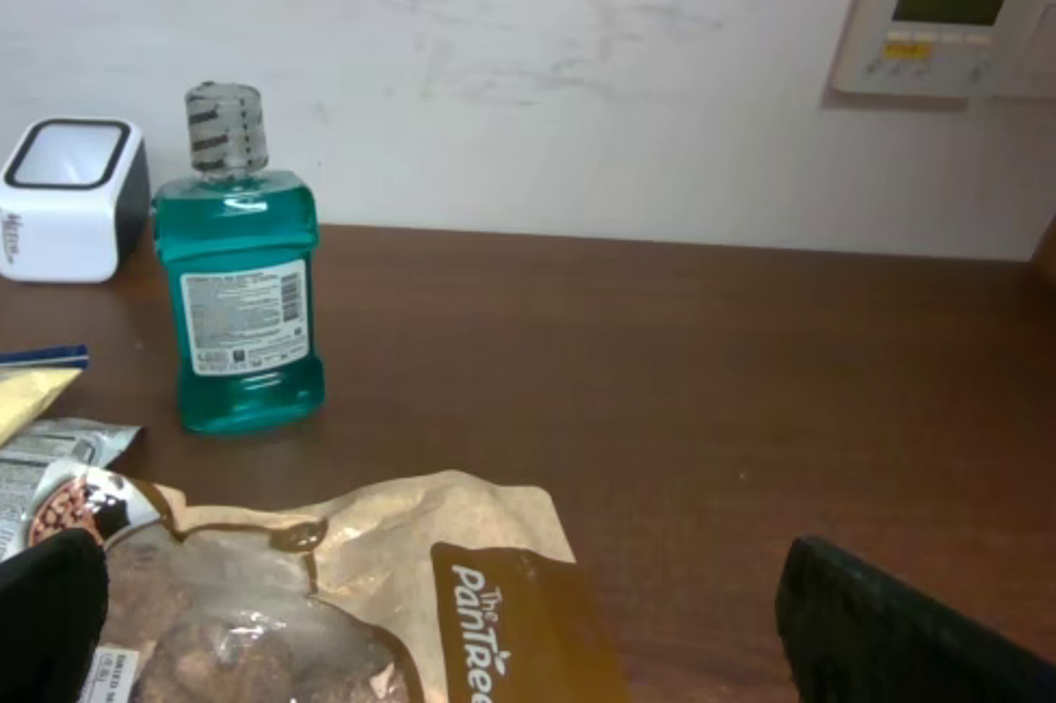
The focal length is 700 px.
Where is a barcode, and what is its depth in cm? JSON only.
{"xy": [295, 277], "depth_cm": 34.4}
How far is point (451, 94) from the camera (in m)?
0.581
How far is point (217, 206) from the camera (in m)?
0.313
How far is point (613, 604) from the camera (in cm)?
29.3
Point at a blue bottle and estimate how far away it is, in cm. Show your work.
Location: (236, 213)
Opposite edges: (161, 260), (310, 253)
Apparent size = sqrt((310 - 161)^2 + (260 - 253)^2) = 149 px
True size ≈ 6.8 cm
Depth = focal length * true size / apparent size = 700 * 6.8 / 149 = 31.9 cm
